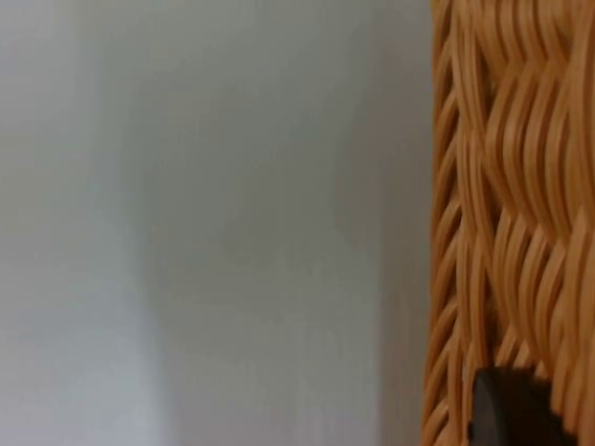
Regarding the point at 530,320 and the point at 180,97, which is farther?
the point at 180,97

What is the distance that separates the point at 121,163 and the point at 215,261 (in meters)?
0.039

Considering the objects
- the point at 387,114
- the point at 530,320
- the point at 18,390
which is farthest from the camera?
the point at 387,114

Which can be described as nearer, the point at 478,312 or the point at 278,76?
the point at 478,312

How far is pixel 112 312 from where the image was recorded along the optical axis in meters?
0.178

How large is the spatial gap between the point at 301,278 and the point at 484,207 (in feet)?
0.242

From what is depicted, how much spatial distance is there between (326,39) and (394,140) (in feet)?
0.130

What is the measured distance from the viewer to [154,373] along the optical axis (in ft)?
0.605

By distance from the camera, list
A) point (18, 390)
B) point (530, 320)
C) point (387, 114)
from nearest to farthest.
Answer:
1. point (530, 320)
2. point (18, 390)
3. point (387, 114)

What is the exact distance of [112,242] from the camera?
6.99 inches

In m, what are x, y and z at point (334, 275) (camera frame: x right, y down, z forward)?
(0.012, 0.017, 0.208)

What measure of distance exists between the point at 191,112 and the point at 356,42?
0.061m

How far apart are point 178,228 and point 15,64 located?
0.197 ft

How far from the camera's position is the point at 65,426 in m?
0.174

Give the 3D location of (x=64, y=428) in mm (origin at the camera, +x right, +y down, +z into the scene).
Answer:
(-63, 56, 174)

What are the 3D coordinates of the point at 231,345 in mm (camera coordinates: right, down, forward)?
(-20, 37, 194)

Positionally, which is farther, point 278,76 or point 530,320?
point 278,76

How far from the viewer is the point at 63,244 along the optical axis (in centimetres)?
17.2

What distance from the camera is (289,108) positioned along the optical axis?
0.200 meters

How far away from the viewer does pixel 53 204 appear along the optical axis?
171 mm

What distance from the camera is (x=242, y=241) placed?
0.194 meters

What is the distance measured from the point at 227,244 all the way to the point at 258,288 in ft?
0.057

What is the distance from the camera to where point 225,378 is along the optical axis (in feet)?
0.637
